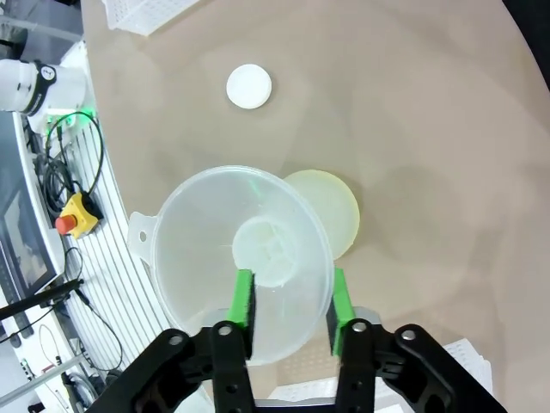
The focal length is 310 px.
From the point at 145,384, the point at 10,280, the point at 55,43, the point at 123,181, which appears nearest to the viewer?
the point at 145,384

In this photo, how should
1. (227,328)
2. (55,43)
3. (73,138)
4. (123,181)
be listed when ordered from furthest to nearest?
(55,43) > (73,138) > (123,181) > (227,328)

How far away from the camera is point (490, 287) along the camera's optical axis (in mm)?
299

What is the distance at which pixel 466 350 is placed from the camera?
0.940ft

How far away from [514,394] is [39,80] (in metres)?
1.01

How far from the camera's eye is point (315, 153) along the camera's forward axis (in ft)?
1.13

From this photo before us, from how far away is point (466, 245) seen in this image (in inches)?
11.98

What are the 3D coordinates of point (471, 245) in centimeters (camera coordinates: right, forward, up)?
(21.8, 30.2, -3.9)

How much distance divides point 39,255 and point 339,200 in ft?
2.59

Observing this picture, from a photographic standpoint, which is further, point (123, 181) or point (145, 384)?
point (123, 181)

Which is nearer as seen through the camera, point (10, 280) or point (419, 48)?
point (419, 48)

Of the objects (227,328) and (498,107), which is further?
(498,107)

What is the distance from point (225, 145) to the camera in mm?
375

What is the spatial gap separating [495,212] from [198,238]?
31.3 cm

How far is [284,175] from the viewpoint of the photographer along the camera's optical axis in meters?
0.36

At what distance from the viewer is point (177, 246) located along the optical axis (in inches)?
6.20

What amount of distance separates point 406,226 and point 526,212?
152mm

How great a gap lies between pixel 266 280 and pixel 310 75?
25.1cm

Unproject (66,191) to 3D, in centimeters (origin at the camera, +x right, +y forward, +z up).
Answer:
(-51.3, 64.1, 4.7)

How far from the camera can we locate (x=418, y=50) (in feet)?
0.96

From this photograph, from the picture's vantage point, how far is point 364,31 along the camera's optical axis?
307 millimetres

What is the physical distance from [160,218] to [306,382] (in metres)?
0.34

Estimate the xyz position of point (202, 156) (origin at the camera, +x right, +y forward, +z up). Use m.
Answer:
(-0.095, 0.386, 0.069)
